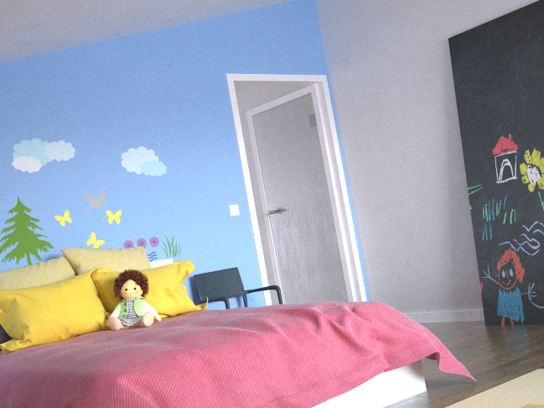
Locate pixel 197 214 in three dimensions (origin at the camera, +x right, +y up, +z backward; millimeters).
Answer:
(-533, -75, -5301)

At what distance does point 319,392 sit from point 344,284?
11.1ft

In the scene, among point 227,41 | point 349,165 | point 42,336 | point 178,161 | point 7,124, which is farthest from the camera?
point 349,165

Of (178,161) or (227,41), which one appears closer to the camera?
(178,161)

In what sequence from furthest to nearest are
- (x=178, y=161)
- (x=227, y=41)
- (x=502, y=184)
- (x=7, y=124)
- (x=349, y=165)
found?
(x=349, y=165), (x=227, y=41), (x=178, y=161), (x=502, y=184), (x=7, y=124)

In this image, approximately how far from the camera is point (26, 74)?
4.69 m

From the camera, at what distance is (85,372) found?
265cm

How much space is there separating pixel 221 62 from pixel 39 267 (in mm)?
2199

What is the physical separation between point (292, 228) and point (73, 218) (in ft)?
7.90

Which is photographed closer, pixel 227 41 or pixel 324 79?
pixel 227 41

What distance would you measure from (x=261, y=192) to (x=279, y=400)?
419cm

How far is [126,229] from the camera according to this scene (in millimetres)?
4941

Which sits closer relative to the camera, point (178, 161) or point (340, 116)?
point (178, 161)

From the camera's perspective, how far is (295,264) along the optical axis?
6.66 meters

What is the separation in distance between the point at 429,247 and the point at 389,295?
610mm

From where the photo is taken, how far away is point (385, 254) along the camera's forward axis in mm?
5990

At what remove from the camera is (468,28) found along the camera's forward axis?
17.0 feet

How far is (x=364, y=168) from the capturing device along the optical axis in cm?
609

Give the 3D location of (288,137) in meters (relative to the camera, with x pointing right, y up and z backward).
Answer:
(0.15, 0.59, -6.58)

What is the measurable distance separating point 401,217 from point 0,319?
3147 millimetres

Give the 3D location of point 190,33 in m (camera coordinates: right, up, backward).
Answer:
(-0.60, 1.27, -5.51)

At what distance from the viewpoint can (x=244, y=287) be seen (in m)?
5.45

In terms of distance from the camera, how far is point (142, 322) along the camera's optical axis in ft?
12.7
